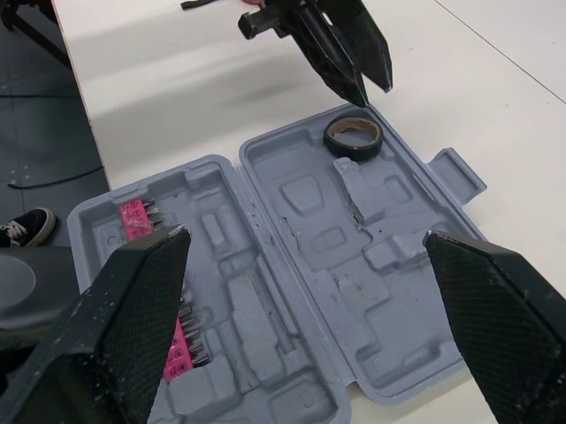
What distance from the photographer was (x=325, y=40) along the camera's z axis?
0.212m

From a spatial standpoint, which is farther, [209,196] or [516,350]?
[209,196]

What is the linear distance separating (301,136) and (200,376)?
0.188 m

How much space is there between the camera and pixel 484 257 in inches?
2.93

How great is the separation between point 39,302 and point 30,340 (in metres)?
0.035

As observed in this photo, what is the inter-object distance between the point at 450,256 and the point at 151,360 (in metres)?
0.075

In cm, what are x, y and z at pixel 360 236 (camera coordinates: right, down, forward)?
(5.4, 1.4, 24.4)

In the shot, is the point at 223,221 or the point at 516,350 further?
the point at 223,221

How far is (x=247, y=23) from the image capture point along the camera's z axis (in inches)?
8.25

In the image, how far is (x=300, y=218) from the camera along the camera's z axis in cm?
25.1

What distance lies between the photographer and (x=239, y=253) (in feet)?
0.775

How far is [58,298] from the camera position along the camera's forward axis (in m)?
0.329

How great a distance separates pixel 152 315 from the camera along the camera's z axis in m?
0.073

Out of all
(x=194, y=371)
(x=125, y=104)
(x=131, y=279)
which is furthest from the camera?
(x=125, y=104)

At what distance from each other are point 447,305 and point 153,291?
0.241ft

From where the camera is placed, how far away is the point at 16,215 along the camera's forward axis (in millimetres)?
1122

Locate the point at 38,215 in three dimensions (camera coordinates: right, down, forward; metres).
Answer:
(-0.765, 0.000, 1.070)

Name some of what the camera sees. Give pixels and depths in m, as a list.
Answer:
- tape roll (353, 134): 0.281 m
